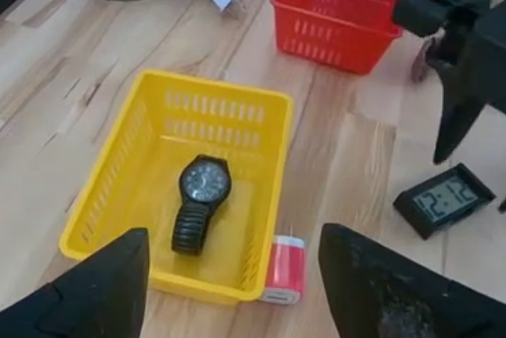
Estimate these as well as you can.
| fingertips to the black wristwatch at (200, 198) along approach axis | 0.182 m |
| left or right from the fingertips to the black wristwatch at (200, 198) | left |
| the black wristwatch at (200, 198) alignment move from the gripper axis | 0.011 m to the left, 0.067 m down |
